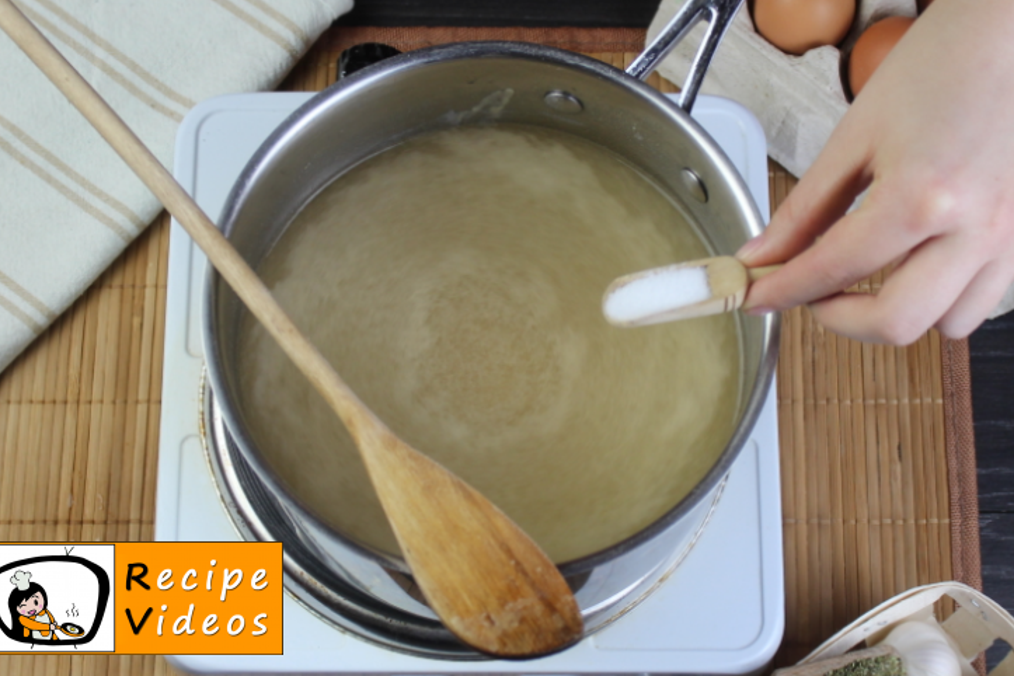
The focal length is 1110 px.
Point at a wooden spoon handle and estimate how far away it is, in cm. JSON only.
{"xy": [177, 204], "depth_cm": 34.6}
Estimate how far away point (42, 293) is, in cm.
50.7
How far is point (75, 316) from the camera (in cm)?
51.9
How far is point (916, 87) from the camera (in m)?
0.314
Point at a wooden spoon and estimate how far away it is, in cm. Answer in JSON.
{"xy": [406, 483], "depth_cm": 34.2}
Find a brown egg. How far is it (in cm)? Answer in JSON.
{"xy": [874, 48], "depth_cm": 49.2}
